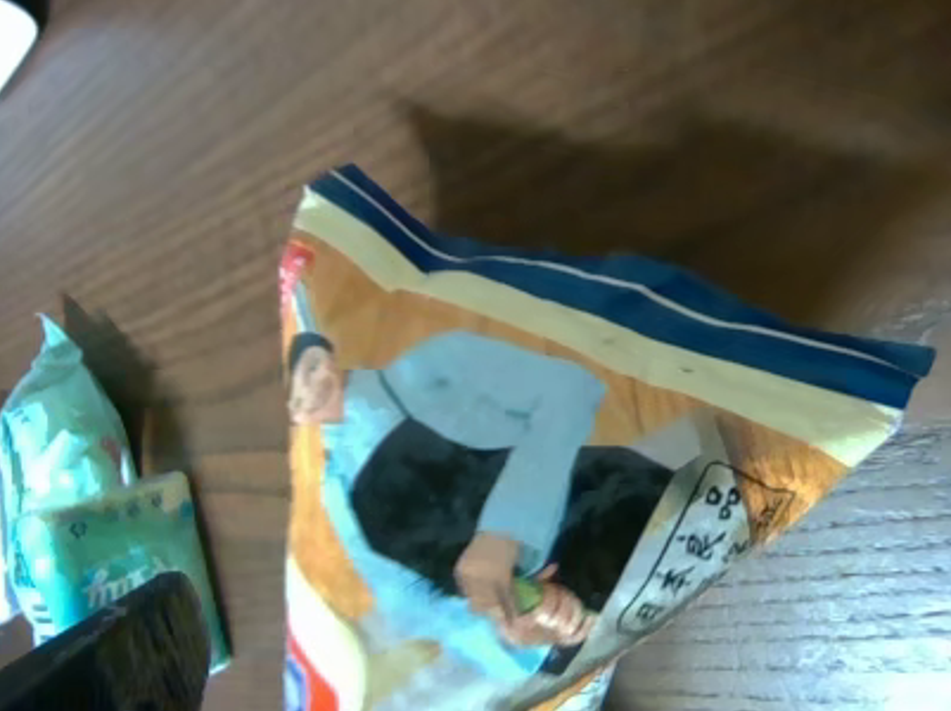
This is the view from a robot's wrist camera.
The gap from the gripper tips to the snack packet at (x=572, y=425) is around 1.1in.
